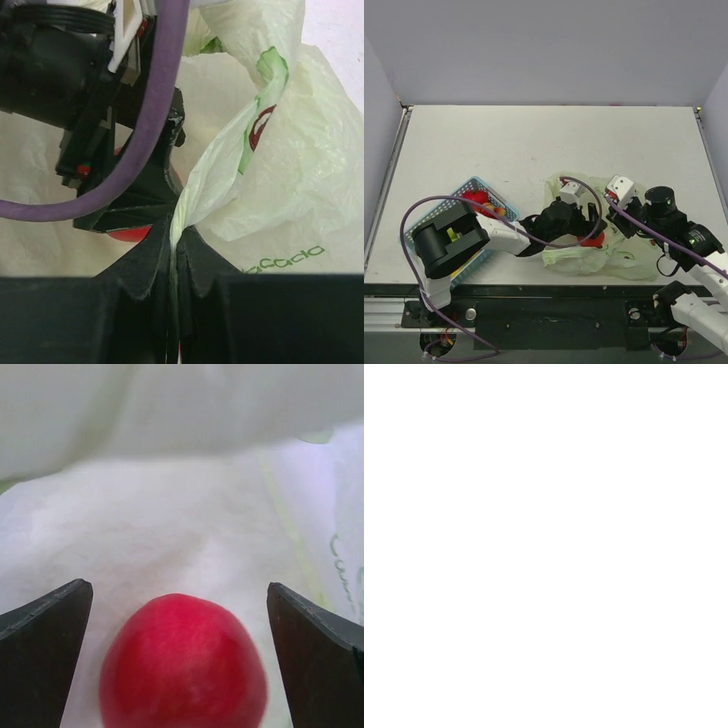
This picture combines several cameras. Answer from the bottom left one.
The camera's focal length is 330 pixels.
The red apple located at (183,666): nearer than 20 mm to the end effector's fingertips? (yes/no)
no
